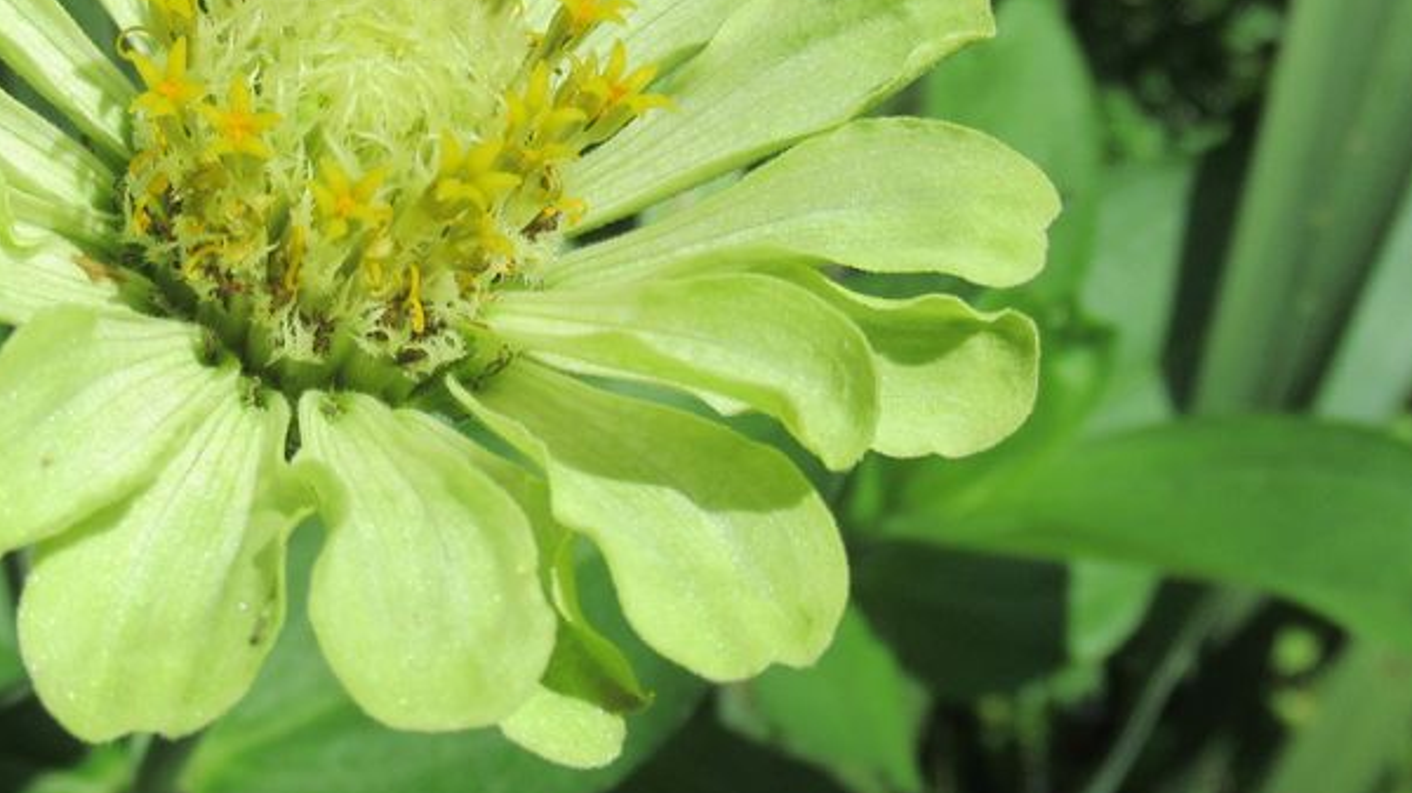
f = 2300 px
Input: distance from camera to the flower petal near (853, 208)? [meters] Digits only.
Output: 0.110
